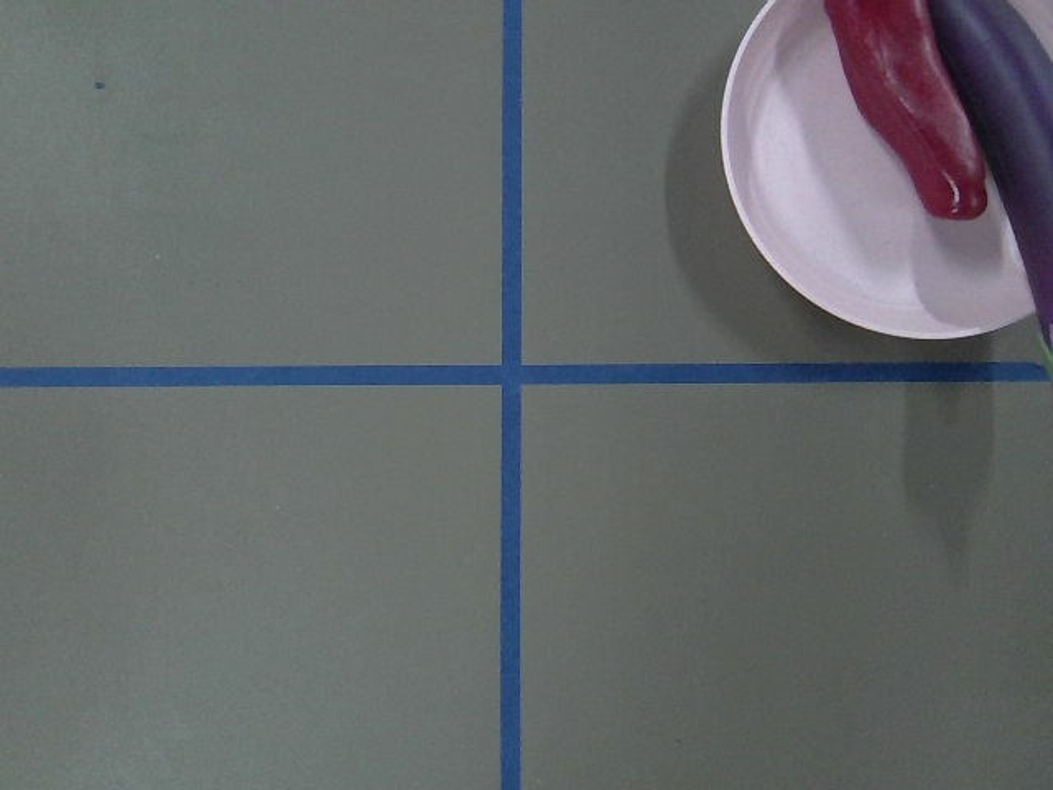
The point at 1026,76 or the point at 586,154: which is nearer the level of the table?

point at 586,154

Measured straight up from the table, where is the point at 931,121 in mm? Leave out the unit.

36

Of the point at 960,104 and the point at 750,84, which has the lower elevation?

point at 750,84

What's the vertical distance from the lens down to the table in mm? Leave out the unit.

392

